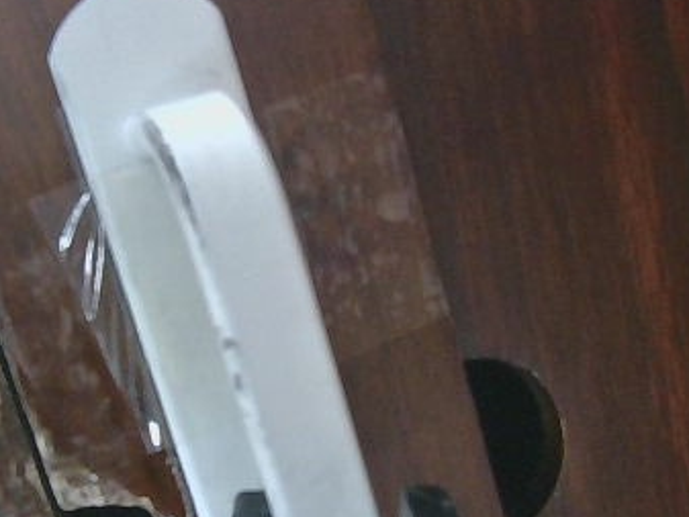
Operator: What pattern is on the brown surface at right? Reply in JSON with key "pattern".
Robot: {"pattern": "wood grain"}
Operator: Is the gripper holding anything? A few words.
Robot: Can't tell from this view
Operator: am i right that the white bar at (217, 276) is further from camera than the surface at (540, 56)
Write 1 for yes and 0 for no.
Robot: 0
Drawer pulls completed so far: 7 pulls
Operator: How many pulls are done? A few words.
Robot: 7 pulls
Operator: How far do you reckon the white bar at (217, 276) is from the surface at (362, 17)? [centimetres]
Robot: around 6.8 cm
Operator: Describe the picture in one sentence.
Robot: A close-up shows a white handle on a flat white backing plate against a dark brown wood-grain surface, with clear tape beside it and a dark rounded opening at the lower right.
